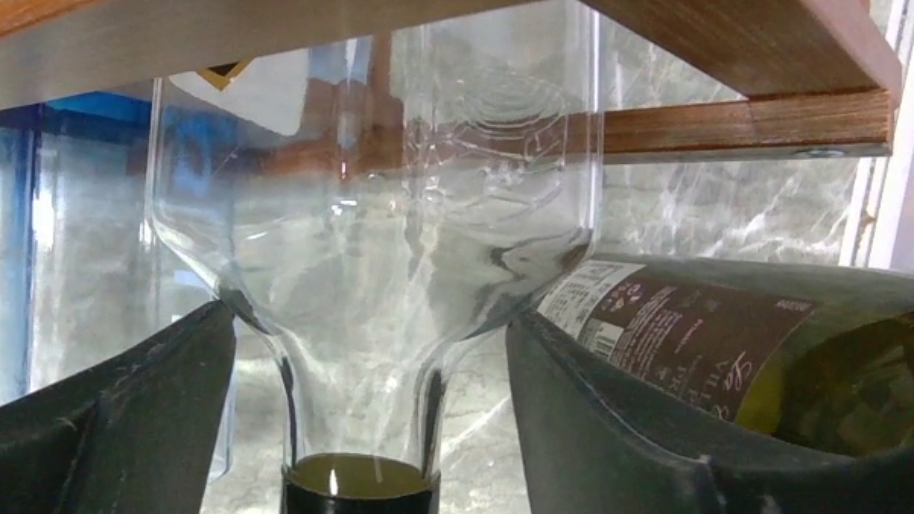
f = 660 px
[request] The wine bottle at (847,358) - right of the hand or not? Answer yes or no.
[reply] yes
